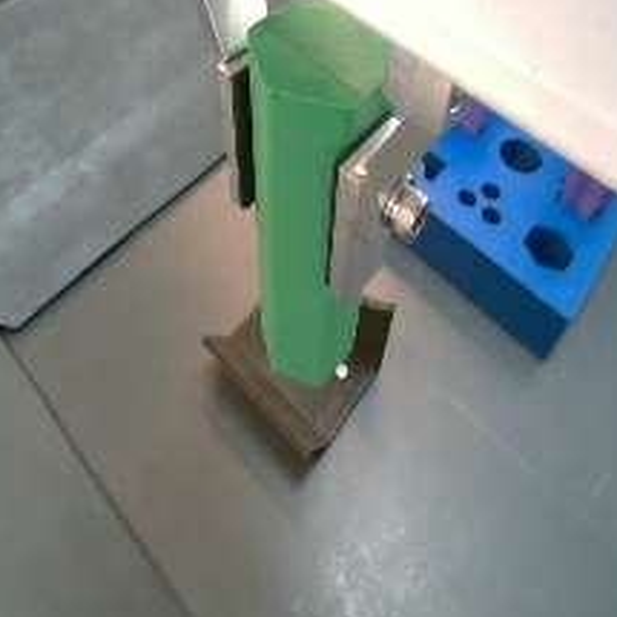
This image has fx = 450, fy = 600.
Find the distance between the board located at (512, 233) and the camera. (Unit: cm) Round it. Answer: 43 cm
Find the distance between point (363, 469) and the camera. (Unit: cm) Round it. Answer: 37 cm
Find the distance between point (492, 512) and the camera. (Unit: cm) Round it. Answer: 36 cm
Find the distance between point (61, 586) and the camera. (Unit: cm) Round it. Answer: 27 cm
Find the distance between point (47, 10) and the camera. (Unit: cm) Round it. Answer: 43 cm
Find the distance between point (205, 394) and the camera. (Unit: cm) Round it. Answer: 40 cm
